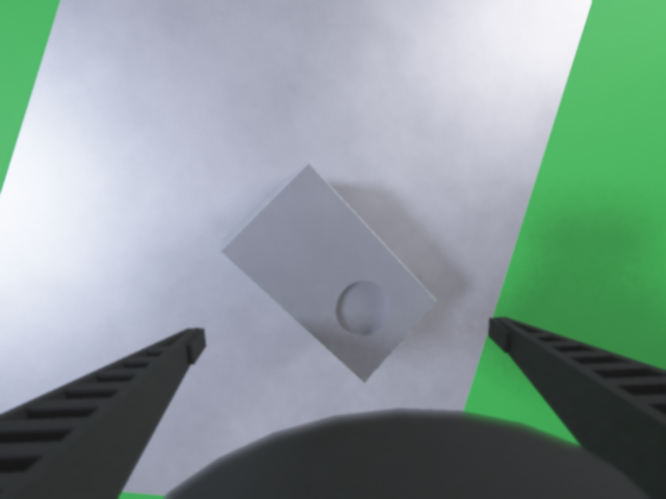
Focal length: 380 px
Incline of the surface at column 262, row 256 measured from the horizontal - 0°
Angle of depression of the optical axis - 73°
